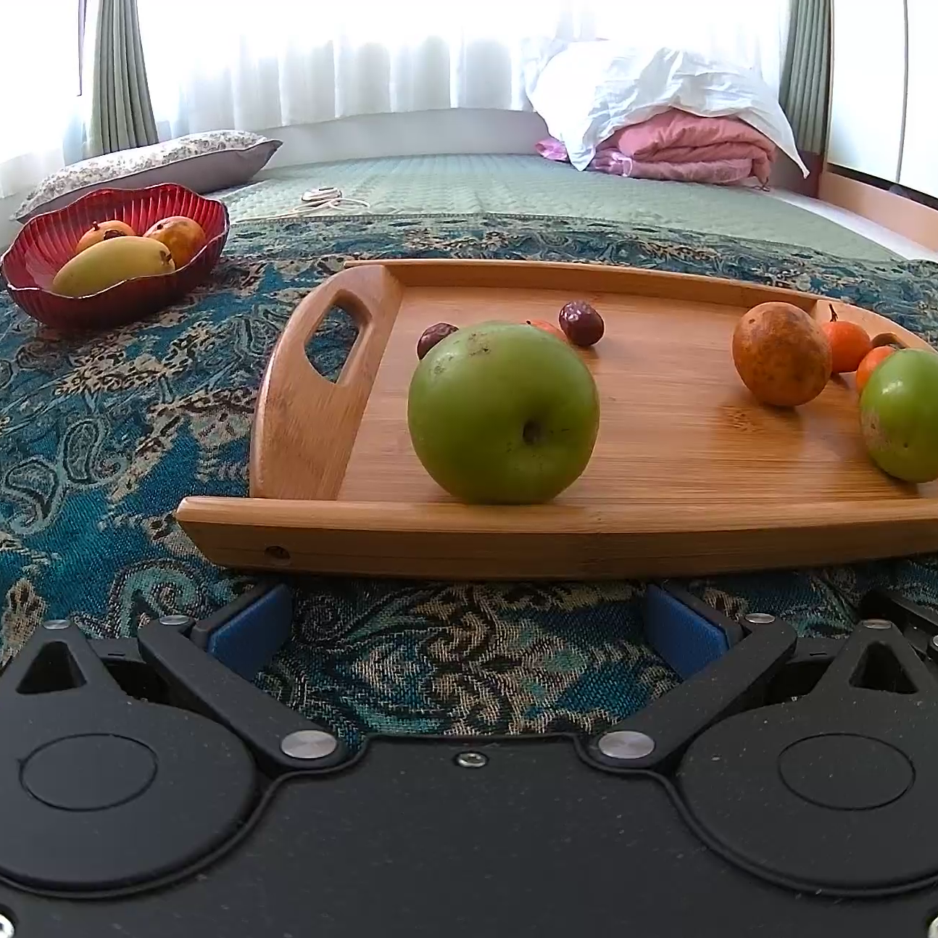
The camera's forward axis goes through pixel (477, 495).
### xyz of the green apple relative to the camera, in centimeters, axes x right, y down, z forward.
(0.9, -1.2, 14.2)

